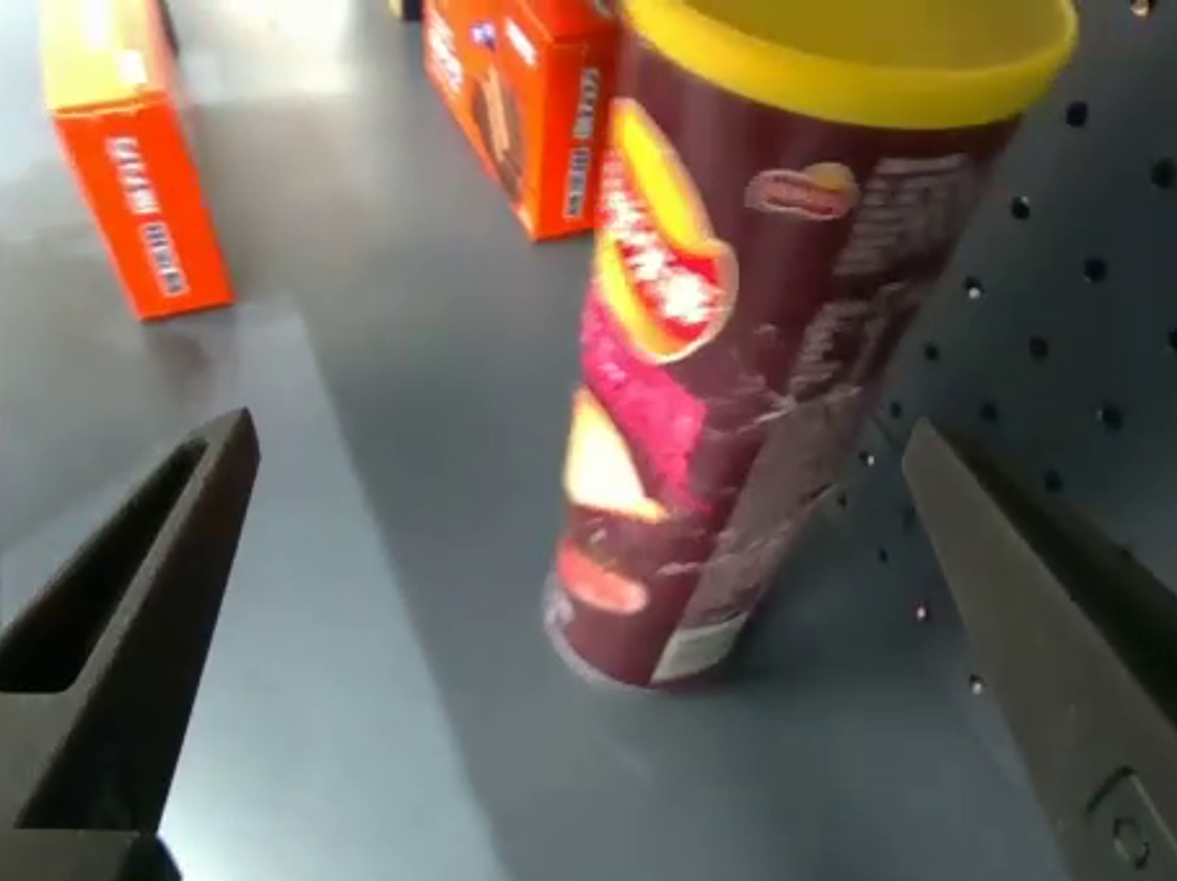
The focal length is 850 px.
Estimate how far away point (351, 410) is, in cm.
34.8
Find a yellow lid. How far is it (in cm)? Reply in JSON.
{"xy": [869, 63], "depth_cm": 11.2}
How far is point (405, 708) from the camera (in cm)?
27.2
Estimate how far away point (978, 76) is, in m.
0.114
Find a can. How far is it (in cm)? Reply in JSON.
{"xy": [817, 117], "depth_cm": 11.8}
